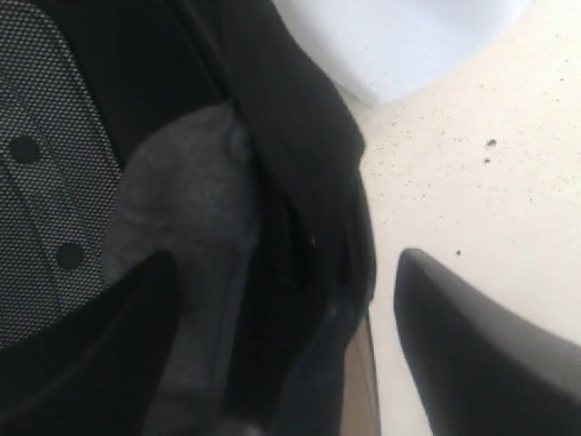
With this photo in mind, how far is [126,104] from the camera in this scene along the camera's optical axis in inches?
7.90

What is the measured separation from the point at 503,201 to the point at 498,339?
19.0 centimetres

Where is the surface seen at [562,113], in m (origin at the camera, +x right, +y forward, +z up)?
(0.156, 0.258, 0.048)

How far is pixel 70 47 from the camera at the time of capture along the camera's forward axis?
200mm

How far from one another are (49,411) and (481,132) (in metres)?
0.250

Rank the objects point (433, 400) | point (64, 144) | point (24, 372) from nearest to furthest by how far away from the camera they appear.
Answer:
point (24, 372)
point (433, 400)
point (64, 144)

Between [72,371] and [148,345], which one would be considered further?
[148,345]

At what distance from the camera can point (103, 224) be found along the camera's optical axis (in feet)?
0.668

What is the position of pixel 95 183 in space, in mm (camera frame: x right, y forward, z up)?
(-87, 203, 6)

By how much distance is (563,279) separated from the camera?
0.251 m

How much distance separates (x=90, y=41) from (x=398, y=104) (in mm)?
160

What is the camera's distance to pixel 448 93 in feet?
0.836

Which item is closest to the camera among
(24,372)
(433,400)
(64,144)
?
(24,372)

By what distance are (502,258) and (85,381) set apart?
236 mm

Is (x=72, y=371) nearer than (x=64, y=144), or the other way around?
(x=72, y=371)

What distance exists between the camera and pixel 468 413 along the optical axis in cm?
7.7

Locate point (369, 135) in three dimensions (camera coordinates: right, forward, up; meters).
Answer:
(0.045, 0.250, 0.035)

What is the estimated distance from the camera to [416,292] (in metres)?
0.105

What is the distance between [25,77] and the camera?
0.199m

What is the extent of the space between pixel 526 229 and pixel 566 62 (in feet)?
0.328

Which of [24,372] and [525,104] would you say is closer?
[24,372]

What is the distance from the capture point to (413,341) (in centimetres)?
10.3

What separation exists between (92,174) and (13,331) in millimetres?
77
